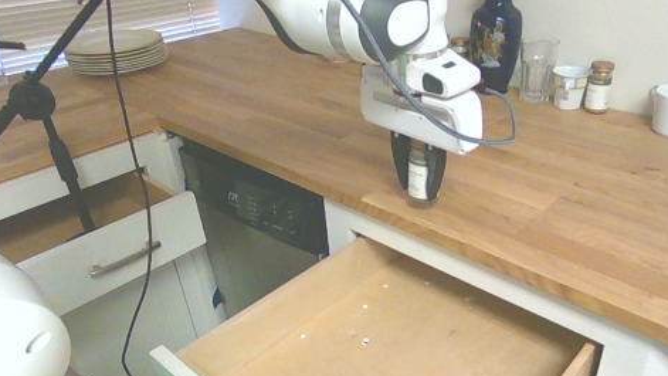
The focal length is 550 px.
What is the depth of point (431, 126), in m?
0.736
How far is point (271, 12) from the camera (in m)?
0.637
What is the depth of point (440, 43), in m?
0.689
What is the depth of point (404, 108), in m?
0.757
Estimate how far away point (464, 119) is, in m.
0.689
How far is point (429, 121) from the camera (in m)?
0.735
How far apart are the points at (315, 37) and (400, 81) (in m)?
0.126
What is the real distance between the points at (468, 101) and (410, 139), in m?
0.140
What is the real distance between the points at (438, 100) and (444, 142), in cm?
6.3
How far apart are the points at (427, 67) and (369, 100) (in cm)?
14.3
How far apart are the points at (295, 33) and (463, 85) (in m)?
0.209
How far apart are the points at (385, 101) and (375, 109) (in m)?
0.028
